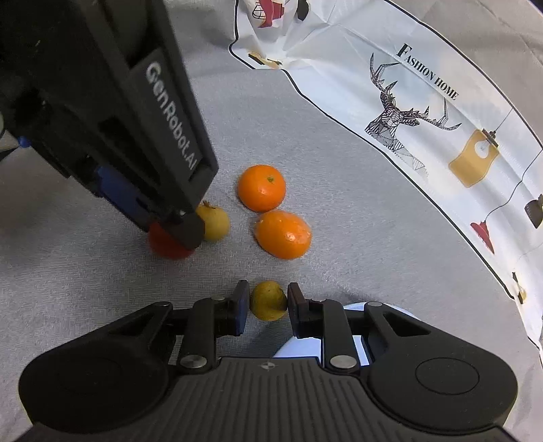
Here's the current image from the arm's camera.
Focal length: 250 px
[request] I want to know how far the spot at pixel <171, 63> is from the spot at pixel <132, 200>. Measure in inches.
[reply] 4 in
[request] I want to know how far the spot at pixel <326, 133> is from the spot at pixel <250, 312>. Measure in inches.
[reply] 9 in
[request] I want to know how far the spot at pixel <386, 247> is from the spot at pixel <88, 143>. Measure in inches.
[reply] 10 in
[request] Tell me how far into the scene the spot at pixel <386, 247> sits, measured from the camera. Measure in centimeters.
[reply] 24 cm
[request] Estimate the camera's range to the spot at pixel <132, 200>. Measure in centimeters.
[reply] 13 cm
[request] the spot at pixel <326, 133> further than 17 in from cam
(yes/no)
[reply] No
